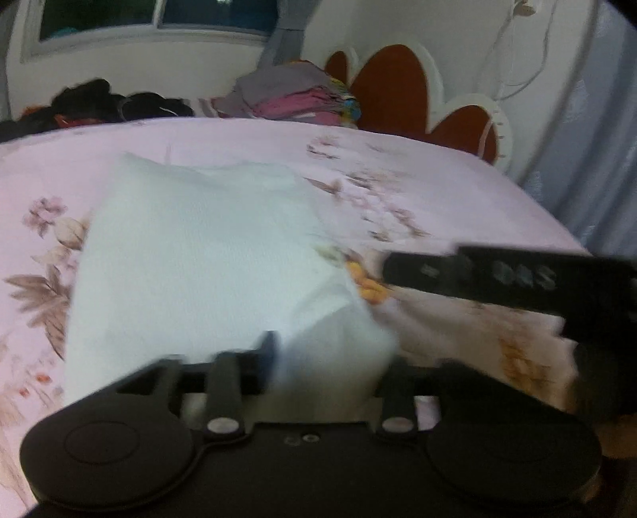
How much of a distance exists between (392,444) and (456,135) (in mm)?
1215

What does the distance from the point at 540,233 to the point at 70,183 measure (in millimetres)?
800

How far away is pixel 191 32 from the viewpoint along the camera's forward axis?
1240mm

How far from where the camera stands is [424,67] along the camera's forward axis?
3.375ft

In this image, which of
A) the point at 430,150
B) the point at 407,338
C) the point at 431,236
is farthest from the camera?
the point at 430,150

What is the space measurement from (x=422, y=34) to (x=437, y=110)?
0.500 m

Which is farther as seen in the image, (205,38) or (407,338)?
(205,38)

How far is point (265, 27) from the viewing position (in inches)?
55.44

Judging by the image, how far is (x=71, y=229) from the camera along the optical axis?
190 mm

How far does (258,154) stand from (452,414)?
389 millimetres

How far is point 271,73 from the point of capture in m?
1.353

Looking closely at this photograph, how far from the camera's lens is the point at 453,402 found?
0.220 ft

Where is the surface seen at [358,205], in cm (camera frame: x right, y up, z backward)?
(5.6, 7.9, -35.2)

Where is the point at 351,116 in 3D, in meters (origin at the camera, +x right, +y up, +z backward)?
(0.198, 0.781, -1.355)

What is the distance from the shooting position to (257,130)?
0.435m

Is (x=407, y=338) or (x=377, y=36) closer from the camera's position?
(x=407, y=338)

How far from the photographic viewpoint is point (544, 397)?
0.194 m
